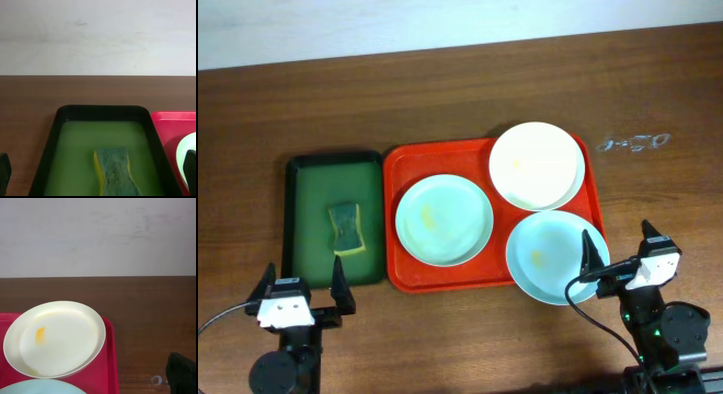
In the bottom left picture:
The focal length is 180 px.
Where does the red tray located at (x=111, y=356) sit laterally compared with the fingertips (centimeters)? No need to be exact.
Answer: right 5 centimeters
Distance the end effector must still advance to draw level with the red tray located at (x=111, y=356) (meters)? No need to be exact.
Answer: 0.15 meters
